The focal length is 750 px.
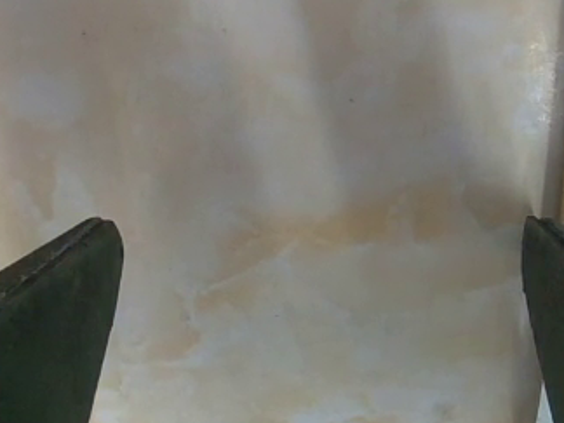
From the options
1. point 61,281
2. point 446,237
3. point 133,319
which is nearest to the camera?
point 61,281

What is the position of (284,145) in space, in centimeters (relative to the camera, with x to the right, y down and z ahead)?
(0.1, -1.4, 15.6)

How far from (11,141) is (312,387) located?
86 mm

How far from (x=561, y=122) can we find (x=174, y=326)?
9.4cm

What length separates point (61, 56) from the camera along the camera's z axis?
161mm

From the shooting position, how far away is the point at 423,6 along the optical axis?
0.141m

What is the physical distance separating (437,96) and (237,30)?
0.139ft

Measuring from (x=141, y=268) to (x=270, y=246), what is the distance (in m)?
0.030

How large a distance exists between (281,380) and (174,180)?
0.051 metres

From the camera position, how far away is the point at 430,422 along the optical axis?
0.548ft

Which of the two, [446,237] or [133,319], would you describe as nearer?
[446,237]

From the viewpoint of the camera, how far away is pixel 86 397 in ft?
0.444

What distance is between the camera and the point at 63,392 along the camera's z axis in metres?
0.123

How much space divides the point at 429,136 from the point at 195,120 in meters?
0.049

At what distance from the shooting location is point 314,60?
0.488 feet

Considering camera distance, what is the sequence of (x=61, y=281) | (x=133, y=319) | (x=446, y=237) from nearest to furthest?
1. (x=61, y=281)
2. (x=446, y=237)
3. (x=133, y=319)

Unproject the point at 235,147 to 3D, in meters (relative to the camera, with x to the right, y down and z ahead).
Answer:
(-0.009, -0.014, 0.158)

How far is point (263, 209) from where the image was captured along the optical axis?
16.1cm

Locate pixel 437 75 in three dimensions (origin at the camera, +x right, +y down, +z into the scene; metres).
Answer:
(0.031, -0.027, 0.144)

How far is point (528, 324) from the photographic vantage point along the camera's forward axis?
0.511 ft

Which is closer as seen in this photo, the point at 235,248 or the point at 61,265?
the point at 61,265

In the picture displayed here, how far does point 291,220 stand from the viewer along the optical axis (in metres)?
0.160

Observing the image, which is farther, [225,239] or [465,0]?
[225,239]
